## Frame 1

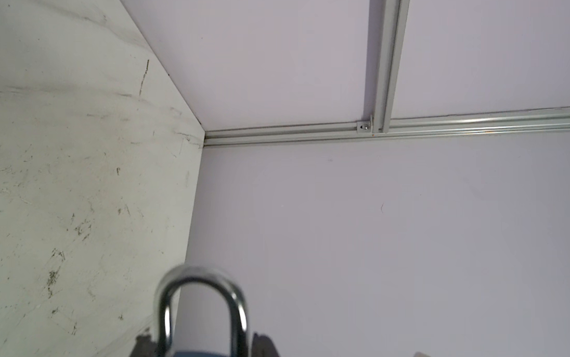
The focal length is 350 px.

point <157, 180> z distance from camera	59.0 centimetres.
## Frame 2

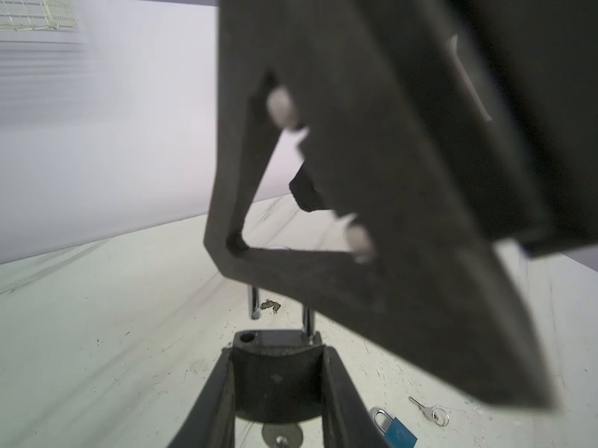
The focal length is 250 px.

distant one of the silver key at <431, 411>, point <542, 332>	Point <542, 332>.
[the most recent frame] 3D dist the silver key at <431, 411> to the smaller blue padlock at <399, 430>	5.1 centimetres.
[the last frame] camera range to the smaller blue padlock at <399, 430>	27.1 centimetres.
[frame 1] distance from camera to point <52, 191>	35.2 centimetres.
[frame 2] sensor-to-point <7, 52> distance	31.1 centimetres.
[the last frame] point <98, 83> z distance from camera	37.4 centimetres.
